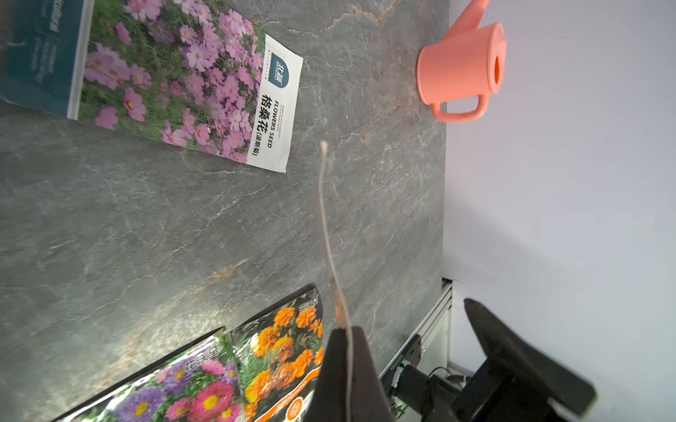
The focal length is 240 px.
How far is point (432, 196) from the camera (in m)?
0.535
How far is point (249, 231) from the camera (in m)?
0.227
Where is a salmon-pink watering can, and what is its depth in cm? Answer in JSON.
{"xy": [461, 65], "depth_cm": 37.7}
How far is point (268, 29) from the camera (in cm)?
22.0
